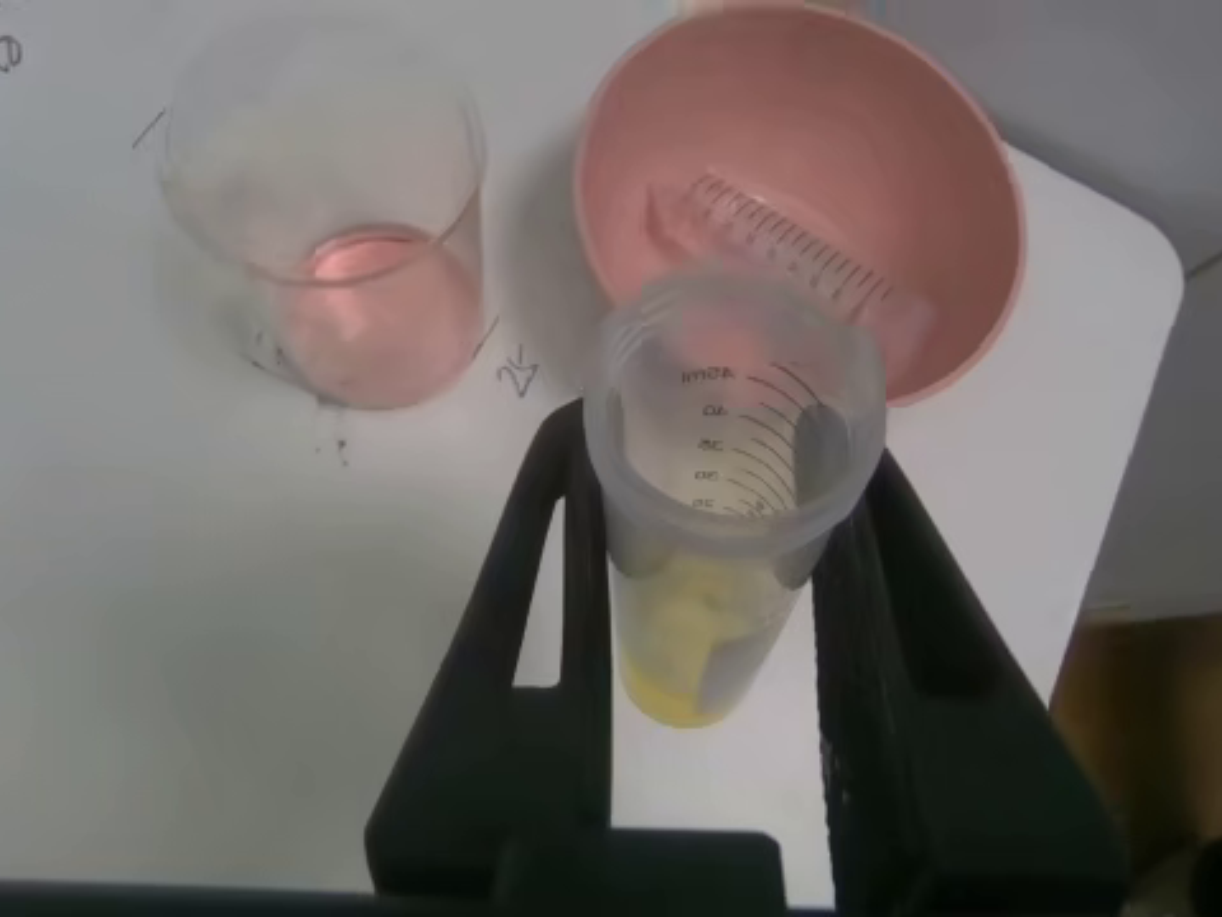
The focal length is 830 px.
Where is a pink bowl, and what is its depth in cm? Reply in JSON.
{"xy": [775, 98], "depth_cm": 30.7}
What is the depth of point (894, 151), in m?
0.31
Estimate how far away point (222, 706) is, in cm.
26.8
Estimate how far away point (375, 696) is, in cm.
27.6
